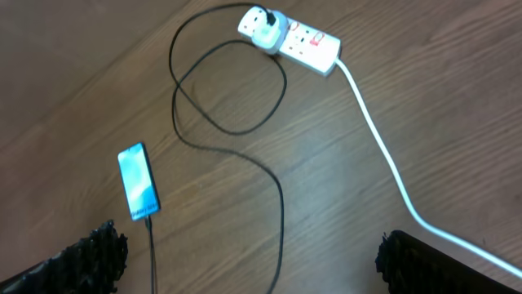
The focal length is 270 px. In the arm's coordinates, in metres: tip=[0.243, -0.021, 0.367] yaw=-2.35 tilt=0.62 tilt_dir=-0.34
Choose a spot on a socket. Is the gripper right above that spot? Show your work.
Socket: at (311, 47)
Spot straight below the gripper: (323, 193)
Offset right in the picture ≈ -0.015 m
Offset up in the picture ≈ 0.257 m
Picture right, in the arm's axes = (cos(yaw), sin(yaw)) = (cos(-2.35), sin(-2.35)) = (-0.703, -0.711)
Picture up, in the arm's axes = (-sin(yaw), cos(yaw)) = (0.711, -0.703)
Move = offset right · picture right + offset up · picture up = -0.015 · (-0.703, -0.711) + 0.257 · (0.711, -0.703) = (0.193, -0.170) m
New position = tip + move = (0.243, -0.021) + (0.193, -0.170) = (0.436, -0.191) m
Distance to move = √(0.193² + (-0.170)²) = 0.257 m
Lined up (within 0.02 m)? 0.257 ≥ 0.02, so no
